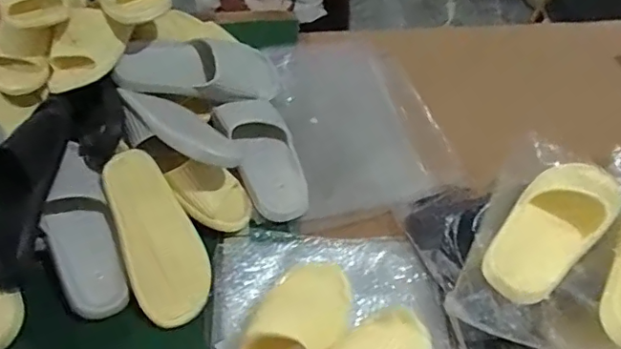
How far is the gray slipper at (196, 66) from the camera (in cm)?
90.9
